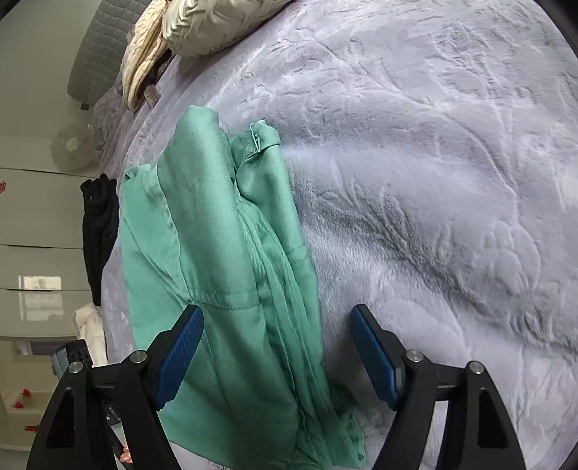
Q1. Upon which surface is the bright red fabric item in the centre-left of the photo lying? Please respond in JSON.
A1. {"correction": "The fabric item is green, not bright red.", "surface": "grey quilted bedspread"}

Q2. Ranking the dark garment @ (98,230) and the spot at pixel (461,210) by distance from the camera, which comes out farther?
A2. The dark garment @ (98,230).

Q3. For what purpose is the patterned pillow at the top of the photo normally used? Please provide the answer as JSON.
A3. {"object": "pillow", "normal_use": "supporting the head or body while resting"}

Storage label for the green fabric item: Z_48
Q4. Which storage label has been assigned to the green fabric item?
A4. The assigned storage label is Z_48.

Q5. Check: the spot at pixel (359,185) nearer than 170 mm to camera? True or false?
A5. True.

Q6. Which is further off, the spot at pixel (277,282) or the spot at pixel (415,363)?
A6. The spot at pixel (277,282).

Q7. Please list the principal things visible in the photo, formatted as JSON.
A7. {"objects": ["green fabric item", "grey quilted bedspread", "patterned pillow", "beige fabric", "black fabric item", "black gripper fingers"]}

